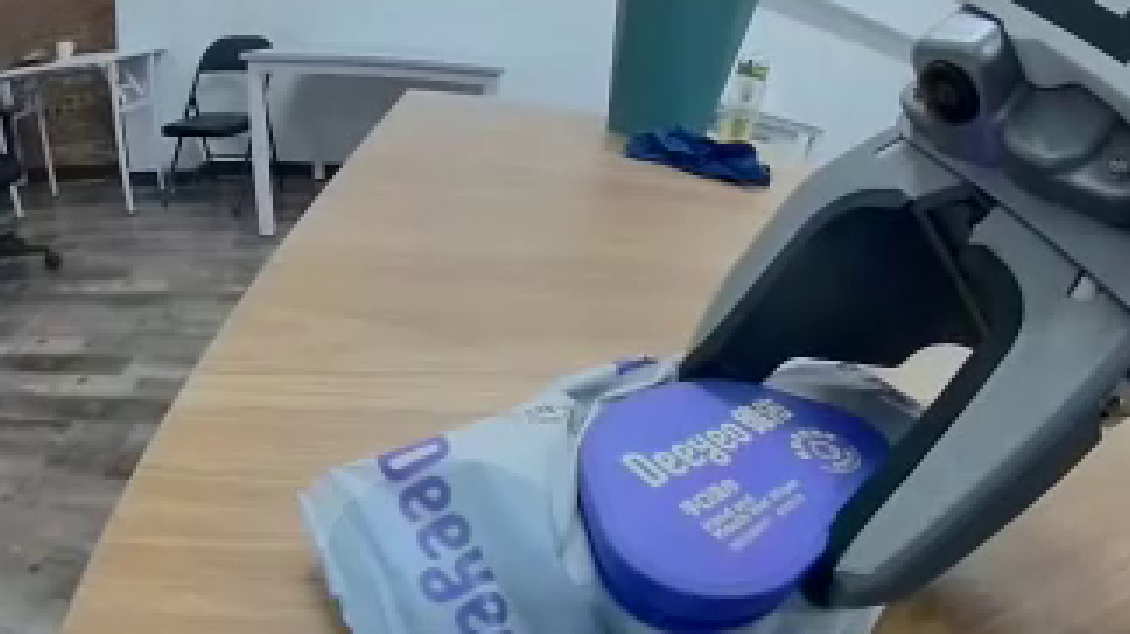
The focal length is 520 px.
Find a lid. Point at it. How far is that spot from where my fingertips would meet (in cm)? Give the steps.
Where the fingertips would meet: pixel (643, 629), depth ≈ 11.0 cm
Lid: pixel (715, 492), depth ≈ 13.0 cm
Forward = object depth − fingertip depth = 13.0 − 11.0 = 2.0 cm
Right of the fingertips ≈ 1.9 cm
Down from the fingertips ≈ -2.7 cm
Straight-line distance = √(forward² + right² + down²) = √(2.0² + 1.9² + (-2.7)²) = 3.9 cm
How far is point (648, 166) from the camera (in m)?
0.609
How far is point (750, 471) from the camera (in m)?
0.136
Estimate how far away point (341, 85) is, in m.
2.435
